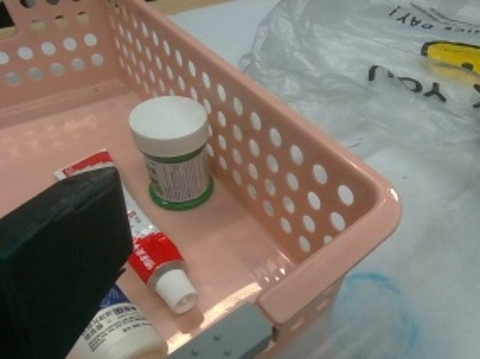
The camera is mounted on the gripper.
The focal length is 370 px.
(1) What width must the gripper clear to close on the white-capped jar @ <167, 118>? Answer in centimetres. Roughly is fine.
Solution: About 3 centimeters.
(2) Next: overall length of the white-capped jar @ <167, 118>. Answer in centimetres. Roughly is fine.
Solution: About 6 centimeters.
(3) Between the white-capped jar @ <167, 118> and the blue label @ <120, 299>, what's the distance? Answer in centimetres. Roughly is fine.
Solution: About 9 centimeters.
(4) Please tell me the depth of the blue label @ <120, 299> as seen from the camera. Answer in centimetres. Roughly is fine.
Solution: About 15 centimeters.
